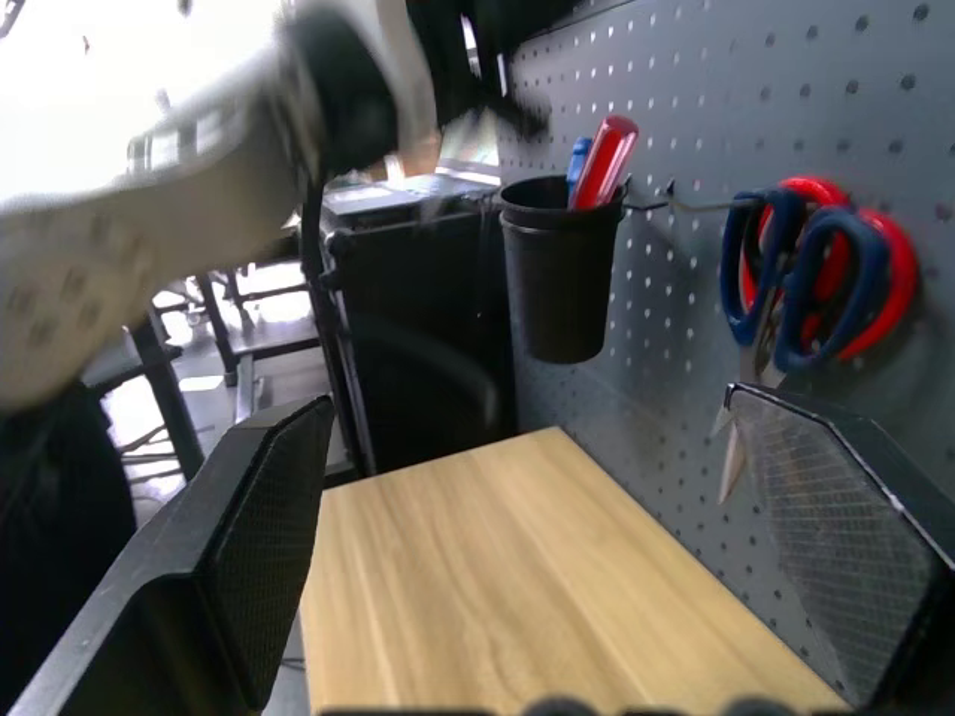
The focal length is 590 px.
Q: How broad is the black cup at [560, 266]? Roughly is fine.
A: 7cm.
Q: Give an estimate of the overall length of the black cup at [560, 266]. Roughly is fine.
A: 13cm.
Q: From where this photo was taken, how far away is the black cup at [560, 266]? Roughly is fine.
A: 38cm.
